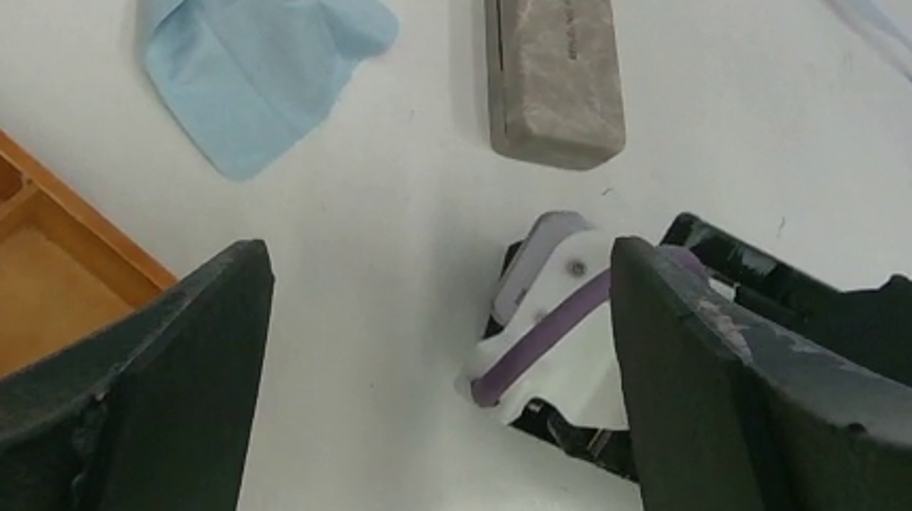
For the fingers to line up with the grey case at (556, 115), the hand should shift 2.3 inches right.
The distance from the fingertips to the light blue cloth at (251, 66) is 9.9 inches.
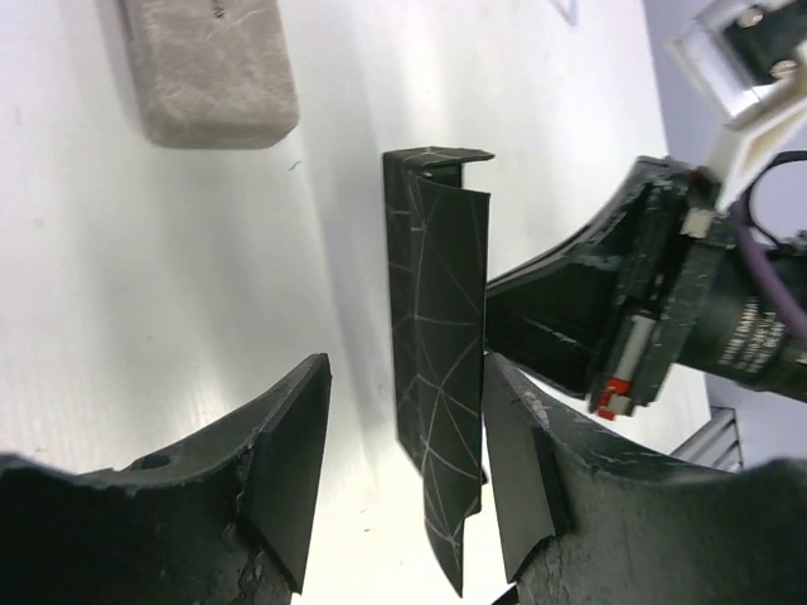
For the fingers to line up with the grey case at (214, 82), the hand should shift 3.3 inches left.
